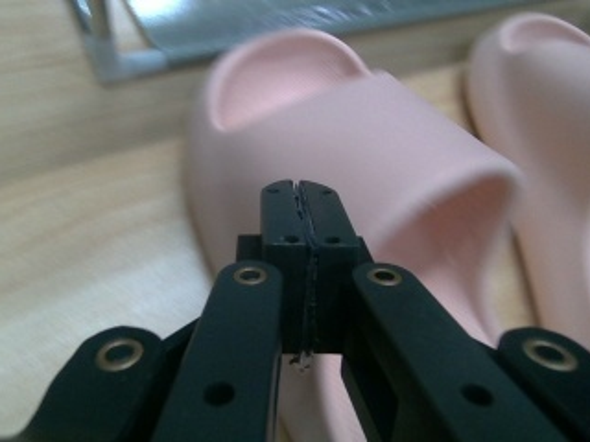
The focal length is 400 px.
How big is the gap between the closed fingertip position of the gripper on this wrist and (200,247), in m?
0.080

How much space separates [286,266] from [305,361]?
0.023 meters

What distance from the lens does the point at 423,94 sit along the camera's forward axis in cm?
26.2

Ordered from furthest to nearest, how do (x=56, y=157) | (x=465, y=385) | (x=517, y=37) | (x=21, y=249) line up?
1. (x=517, y=37)
2. (x=56, y=157)
3. (x=21, y=249)
4. (x=465, y=385)

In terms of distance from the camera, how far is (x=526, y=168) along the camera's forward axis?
22.1 centimetres

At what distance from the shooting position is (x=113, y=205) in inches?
6.80

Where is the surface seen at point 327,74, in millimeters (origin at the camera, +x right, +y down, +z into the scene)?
(16, -76, 208)

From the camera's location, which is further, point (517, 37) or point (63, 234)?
point (517, 37)

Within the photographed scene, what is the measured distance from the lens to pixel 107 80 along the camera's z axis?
200 mm

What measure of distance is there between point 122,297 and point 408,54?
0.779 feet

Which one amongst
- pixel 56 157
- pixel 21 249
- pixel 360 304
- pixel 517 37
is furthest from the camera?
pixel 517 37

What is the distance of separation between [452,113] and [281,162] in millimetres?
168

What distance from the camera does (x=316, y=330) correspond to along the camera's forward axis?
0.281 feet

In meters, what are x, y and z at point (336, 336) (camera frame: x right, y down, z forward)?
(0.009, 0.024, 0.086)

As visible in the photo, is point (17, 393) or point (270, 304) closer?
point (270, 304)

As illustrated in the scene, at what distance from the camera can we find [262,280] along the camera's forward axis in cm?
7.6

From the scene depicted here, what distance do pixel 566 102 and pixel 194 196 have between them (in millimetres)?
187

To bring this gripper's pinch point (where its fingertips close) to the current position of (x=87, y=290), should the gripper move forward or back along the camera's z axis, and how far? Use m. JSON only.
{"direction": "forward", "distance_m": 0.046}

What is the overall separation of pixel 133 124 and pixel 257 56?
6.9cm

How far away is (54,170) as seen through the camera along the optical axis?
0.563ft

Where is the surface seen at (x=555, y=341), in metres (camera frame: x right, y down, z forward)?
(0.041, 0.019, 0.065)

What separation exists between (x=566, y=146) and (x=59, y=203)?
9.36 inches

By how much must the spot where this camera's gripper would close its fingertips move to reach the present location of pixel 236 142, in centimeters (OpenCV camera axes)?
(-2.1, -2.6, 4.9)

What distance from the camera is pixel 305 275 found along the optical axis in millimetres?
84

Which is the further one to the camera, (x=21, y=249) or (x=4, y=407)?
(x=21, y=249)

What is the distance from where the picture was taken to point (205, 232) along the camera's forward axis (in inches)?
6.75

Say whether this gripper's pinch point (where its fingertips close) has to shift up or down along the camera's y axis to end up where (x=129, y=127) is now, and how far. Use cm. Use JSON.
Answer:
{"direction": "up", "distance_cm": 4.1}
